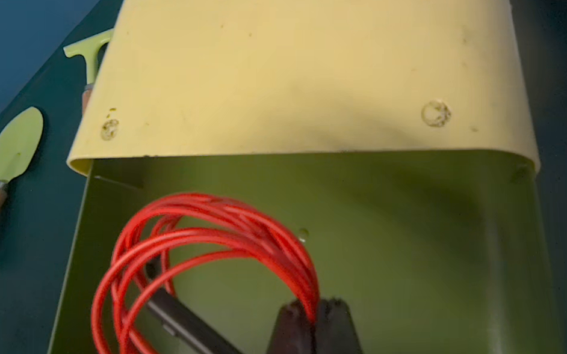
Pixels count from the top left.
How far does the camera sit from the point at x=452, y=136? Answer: Around 13.4 centimetres.
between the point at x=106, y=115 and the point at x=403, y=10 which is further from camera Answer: My answer is the point at x=106, y=115.
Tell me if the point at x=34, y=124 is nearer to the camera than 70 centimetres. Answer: yes
